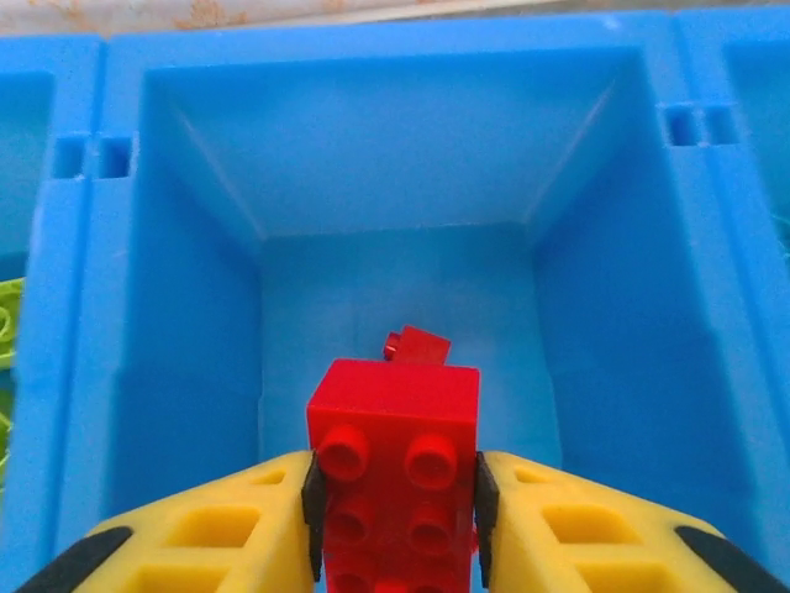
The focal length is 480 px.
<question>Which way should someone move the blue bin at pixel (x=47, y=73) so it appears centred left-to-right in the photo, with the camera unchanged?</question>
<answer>Right</answer>
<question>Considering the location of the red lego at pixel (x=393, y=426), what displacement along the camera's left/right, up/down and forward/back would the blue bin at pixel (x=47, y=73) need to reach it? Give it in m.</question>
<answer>Right by 0.09 metres, down by 0.08 metres, back by 0.04 metres</answer>
